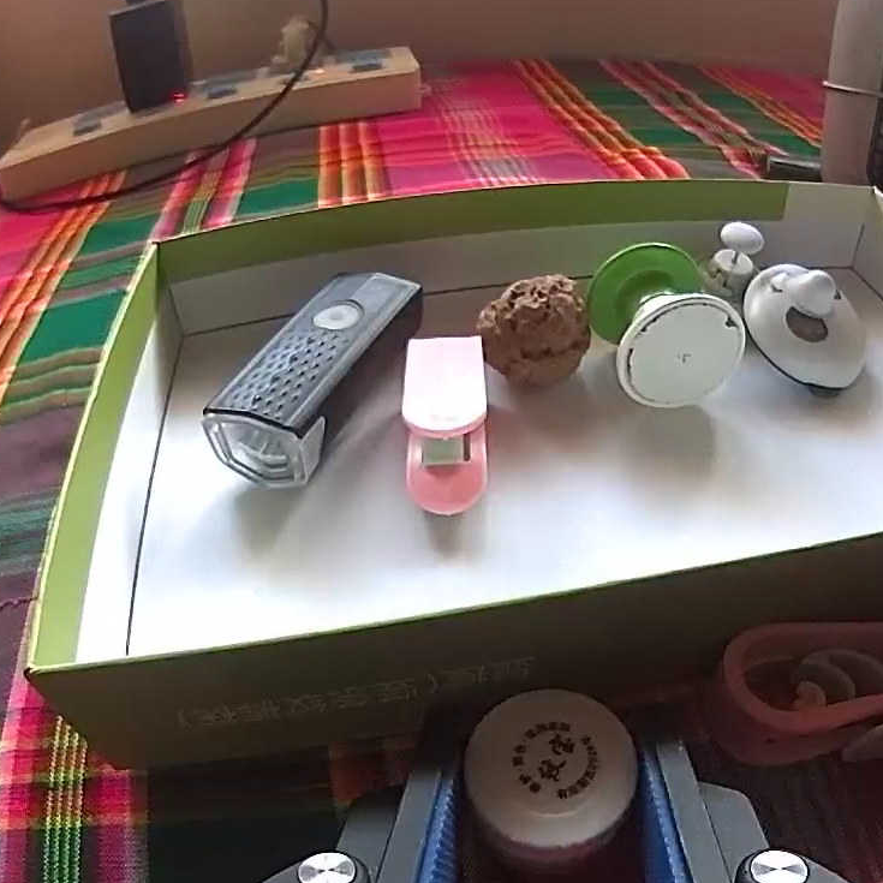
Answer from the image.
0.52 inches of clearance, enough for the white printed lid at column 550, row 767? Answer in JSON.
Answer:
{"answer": false}
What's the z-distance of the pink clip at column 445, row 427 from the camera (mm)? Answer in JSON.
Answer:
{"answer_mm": 141}
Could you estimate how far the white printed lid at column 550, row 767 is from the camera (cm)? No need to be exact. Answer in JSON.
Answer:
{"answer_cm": 11}
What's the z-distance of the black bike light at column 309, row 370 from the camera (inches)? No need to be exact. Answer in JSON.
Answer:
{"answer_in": 6}
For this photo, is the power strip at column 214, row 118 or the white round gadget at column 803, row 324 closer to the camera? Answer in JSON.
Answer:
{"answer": "white round gadget"}
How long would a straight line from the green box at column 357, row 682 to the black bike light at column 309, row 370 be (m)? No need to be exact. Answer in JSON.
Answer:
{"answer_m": 0.08}
